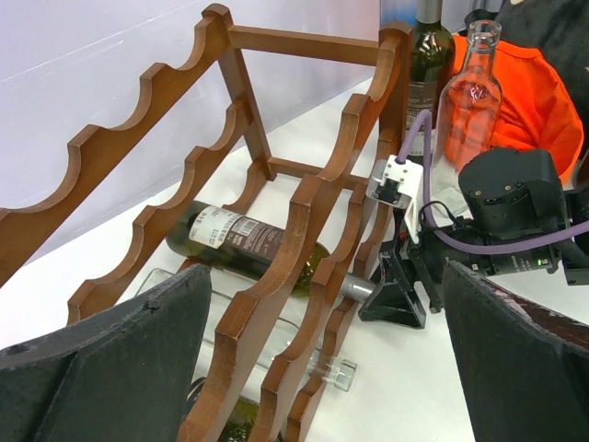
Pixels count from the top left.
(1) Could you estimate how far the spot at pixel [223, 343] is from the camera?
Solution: 216 mm
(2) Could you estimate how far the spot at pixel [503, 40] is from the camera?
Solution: 561 mm
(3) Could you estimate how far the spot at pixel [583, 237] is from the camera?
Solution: 293 mm
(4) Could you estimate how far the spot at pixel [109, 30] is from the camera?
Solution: 510 mm
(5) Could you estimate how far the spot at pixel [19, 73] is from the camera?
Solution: 488 mm
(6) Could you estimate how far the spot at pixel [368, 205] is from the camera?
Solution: 407 mm
